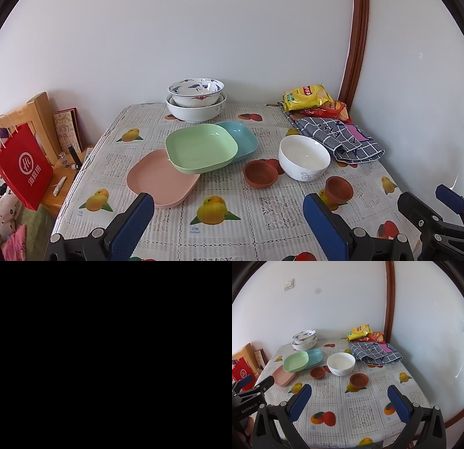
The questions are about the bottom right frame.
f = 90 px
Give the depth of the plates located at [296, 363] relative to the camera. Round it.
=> 0.41 meters
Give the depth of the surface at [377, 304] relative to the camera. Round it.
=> 0.61 meters
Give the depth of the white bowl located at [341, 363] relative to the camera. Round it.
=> 0.43 meters
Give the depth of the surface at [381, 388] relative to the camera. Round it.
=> 0.33 meters
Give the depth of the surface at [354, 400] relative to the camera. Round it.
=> 0.29 meters
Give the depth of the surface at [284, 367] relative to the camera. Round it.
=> 0.35 meters
